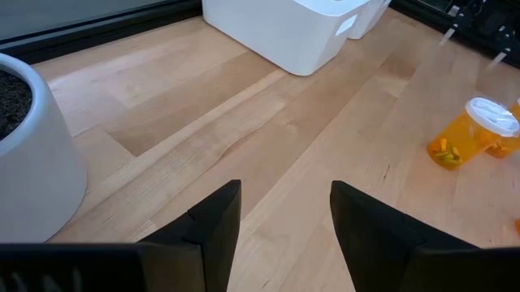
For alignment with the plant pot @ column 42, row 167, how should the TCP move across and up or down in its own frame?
Left 116 mm and up 4 mm.

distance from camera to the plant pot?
126 mm.

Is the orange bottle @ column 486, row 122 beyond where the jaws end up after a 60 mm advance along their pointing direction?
Yes.

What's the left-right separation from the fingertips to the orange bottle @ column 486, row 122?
Right 190 mm.

